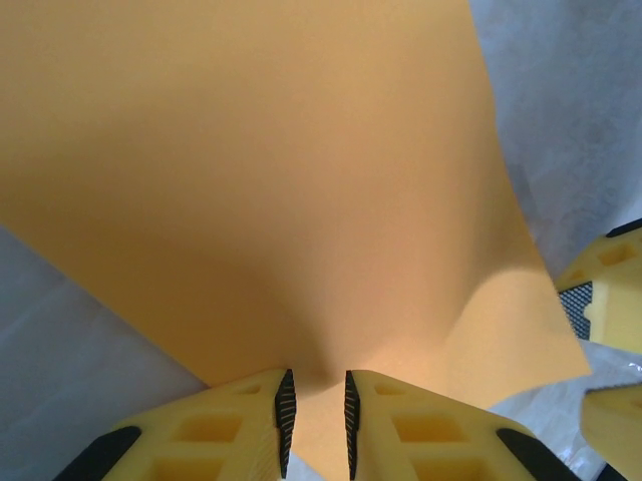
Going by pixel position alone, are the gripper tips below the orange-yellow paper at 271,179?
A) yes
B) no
A) yes
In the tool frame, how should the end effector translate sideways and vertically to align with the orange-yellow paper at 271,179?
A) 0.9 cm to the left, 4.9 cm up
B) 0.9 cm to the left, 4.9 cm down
A) 0.9 cm to the left, 4.9 cm up
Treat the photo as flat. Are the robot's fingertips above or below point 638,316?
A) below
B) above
A) below
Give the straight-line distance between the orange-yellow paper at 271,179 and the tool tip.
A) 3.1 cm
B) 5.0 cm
B) 5.0 cm
